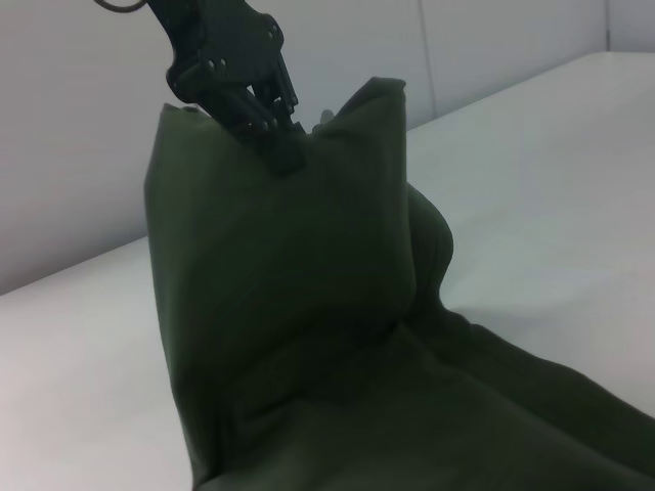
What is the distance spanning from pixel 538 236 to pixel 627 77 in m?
0.535

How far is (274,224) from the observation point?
0.393 meters

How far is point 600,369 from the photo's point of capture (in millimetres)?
418

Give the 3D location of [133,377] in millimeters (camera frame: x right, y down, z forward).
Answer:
(-174, 114, 545)

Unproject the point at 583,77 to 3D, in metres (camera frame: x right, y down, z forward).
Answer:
(0.417, -0.285, 1.044)

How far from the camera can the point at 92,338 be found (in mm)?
630

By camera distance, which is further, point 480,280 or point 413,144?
point 413,144

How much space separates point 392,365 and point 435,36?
0.709 meters

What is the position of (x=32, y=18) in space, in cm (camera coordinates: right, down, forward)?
(-35.4, -27.0, 73.5)

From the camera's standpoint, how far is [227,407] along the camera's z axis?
391mm

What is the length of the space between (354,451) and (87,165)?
603 mm

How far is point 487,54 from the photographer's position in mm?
1052

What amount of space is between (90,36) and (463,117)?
56.3 centimetres

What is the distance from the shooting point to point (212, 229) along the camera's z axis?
383 mm

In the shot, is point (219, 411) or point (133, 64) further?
point (133, 64)

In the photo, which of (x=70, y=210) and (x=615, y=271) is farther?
(x=70, y=210)

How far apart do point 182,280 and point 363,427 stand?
0.145 metres

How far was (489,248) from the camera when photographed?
0.602m

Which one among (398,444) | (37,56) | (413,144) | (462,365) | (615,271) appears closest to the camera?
(398,444)

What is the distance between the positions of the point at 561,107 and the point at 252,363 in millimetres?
711

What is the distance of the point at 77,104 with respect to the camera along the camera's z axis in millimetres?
789

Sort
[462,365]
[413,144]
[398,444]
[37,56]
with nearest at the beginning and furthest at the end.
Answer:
[398,444], [462,365], [37,56], [413,144]

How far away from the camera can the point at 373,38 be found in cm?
94.5
